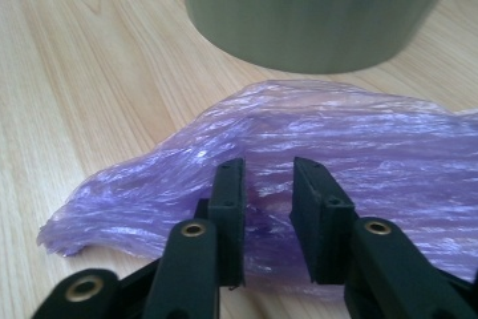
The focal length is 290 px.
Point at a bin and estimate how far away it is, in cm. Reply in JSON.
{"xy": [308, 33], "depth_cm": 14.4}
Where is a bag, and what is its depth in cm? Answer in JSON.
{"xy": [373, 153], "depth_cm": 11.5}
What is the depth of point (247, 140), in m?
0.119
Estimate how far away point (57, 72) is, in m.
0.161
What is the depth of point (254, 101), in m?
0.136
